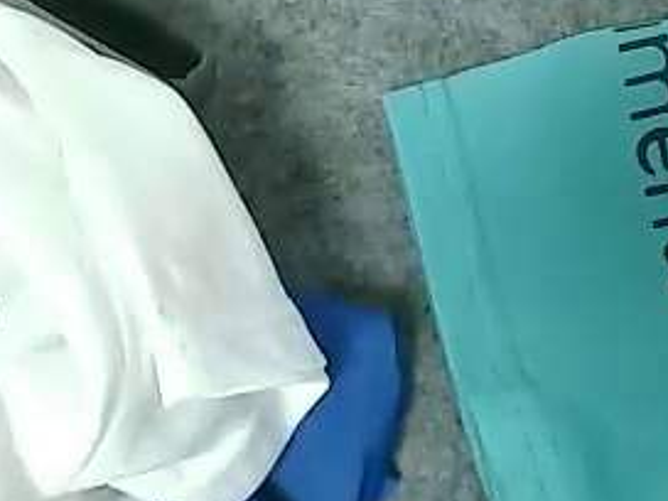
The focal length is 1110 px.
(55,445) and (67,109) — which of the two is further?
(67,109)

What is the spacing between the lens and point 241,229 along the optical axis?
9.64 inches

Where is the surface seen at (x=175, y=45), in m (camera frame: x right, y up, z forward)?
(-0.041, 0.052, 0.290)

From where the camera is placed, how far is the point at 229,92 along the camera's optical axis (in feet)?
1.042

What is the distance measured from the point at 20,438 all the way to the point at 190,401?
0.034m

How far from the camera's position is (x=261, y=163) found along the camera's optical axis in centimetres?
31.2

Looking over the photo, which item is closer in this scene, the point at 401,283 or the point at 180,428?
the point at 180,428

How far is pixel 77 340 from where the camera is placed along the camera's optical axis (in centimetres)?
20.8

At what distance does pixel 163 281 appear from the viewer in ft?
0.722

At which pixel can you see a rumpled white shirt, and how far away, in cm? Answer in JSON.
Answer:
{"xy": [38, 232], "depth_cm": 22.0}

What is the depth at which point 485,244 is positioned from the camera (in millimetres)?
287

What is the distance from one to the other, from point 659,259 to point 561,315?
2.9cm

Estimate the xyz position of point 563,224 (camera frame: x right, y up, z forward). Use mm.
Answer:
(59, 6, 287)

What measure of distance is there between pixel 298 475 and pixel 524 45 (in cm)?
13.2

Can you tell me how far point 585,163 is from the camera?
28.9cm

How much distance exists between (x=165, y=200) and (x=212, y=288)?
21mm

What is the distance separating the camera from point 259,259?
247 millimetres

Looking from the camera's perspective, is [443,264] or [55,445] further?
[443,264]
